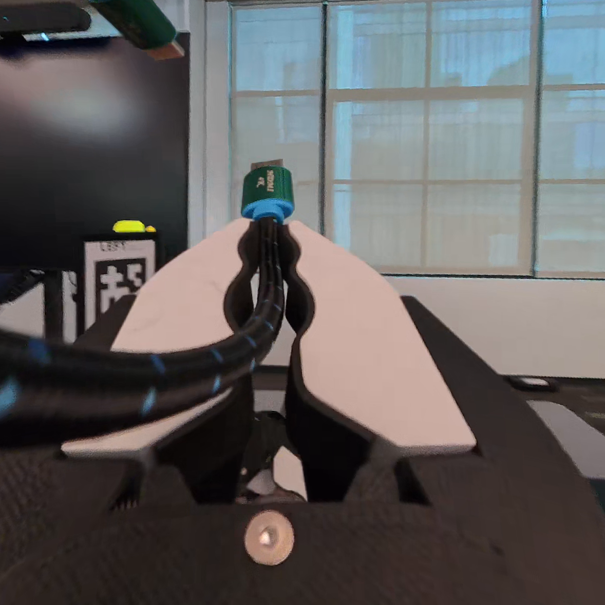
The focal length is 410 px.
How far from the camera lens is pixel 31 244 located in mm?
1627

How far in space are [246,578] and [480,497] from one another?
0.034 m

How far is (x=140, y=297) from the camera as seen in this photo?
93 millimetres

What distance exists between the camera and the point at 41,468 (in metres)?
0.063

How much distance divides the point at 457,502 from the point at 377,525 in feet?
0.045

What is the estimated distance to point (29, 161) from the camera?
1.564 m

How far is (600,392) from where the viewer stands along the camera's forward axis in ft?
10.167

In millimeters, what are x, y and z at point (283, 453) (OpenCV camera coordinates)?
(-19, 128, 385)

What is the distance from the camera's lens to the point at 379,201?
3.095 m

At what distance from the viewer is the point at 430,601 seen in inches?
2.00

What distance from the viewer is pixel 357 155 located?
9.969ft

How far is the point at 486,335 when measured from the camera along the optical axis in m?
3.168

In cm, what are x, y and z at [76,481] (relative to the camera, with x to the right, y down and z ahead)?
(-3.3, 2.5, 6.2)

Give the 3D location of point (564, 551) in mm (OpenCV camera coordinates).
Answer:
(32, 30, 59)
